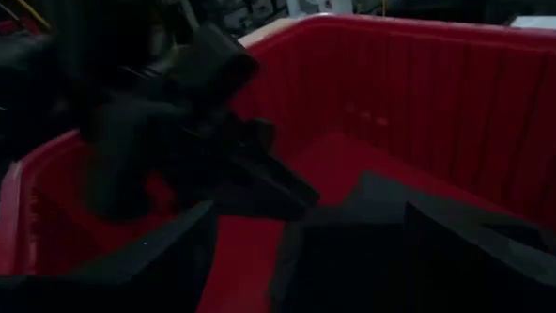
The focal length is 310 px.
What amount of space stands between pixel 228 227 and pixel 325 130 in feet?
0.796

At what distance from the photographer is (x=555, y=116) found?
0.849ft

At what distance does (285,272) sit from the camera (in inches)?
13.10

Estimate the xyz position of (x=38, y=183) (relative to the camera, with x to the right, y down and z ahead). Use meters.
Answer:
(-0.239, 0.027, 0.302)

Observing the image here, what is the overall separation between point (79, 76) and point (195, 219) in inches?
7.27

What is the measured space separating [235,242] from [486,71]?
1.172ft

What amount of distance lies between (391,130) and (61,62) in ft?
1.267

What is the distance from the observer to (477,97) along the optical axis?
0.308 meters

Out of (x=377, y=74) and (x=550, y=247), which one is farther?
(x=377, y=74)

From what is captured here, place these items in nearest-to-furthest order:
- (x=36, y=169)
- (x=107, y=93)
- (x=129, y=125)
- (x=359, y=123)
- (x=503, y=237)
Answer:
(x=503, y=237), (x=129, y=125), (x=107, y=93), (x=36, y=169), (x=359, y=123)

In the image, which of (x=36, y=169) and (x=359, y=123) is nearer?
(x=36, y=169)

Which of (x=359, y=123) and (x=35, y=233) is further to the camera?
(x=359, y=123)

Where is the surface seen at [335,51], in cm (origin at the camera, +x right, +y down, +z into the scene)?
(8.7, -15.7, 45.5)

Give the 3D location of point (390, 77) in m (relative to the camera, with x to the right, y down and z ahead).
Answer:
(0.147, -0.103, 0.394)

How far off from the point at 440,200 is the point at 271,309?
0.214 metres

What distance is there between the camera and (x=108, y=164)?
0.145 m

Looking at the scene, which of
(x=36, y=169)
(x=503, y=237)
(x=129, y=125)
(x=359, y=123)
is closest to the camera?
(x=503, y=237)

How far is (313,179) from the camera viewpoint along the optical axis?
1.558ft

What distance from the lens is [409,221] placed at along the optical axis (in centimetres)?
10.4

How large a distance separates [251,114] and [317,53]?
14.5 centimetres

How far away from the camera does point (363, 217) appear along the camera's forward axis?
32.1 centimetres

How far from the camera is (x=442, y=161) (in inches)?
15.02

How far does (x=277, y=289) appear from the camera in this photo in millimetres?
326
